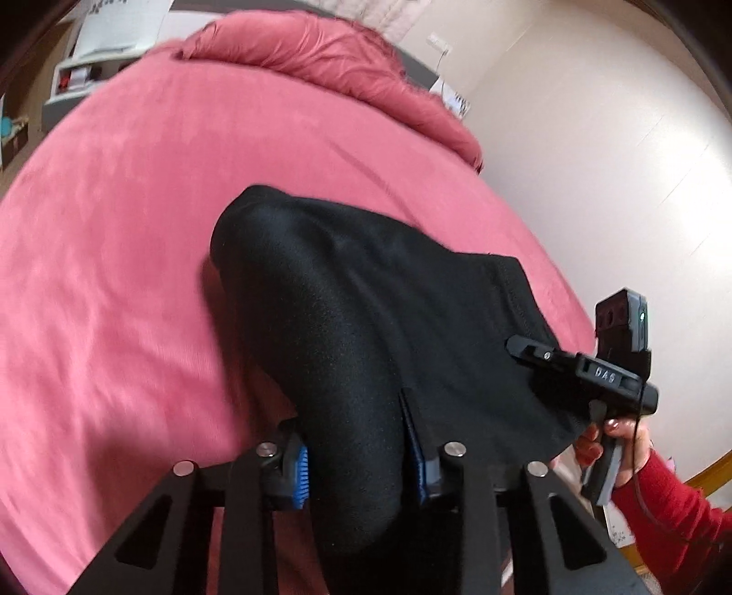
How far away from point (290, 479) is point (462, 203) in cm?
71.8

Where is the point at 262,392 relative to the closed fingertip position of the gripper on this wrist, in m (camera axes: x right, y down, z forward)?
(-0.054, 0.005, 0.014)

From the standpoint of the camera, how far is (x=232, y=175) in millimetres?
246

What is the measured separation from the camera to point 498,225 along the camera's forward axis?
759 millimetres

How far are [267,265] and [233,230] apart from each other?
0.125 ft

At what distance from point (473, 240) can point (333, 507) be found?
53.5cm

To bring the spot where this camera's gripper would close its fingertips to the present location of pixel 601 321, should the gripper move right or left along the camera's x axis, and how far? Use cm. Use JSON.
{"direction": "right", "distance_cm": 25.5}

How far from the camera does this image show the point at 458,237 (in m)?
0.468

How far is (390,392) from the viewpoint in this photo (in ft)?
0.343

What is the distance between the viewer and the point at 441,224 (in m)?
0.457

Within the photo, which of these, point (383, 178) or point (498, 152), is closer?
point (383, 178)

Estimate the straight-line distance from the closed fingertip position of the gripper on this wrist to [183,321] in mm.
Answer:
116

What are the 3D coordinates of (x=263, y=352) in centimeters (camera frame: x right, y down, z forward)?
(-4.2, 1.5, 11.7)

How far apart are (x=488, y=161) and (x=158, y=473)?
2.406 m

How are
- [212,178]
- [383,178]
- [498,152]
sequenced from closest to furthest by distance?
[212,178], [383,178], [498,152]

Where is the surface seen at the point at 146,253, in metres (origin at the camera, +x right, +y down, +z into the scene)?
(-0.155, -0.047, 0.157)

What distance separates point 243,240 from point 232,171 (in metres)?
0.183

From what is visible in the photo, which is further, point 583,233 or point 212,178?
point 583,233

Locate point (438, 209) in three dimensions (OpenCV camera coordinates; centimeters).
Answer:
(14.8, -20.9, 49.9)

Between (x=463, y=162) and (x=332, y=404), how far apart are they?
5.001ft

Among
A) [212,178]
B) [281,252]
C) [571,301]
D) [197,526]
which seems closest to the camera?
[197,526]

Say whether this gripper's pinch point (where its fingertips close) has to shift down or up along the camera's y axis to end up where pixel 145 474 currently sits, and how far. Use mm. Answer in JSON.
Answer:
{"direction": "down", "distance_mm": 41}

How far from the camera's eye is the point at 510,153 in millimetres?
1642

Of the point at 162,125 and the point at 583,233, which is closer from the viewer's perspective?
the point at 162,125

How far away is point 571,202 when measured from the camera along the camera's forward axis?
53.60 inches

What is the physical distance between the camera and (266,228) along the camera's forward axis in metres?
0.131

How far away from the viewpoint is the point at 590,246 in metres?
1.304
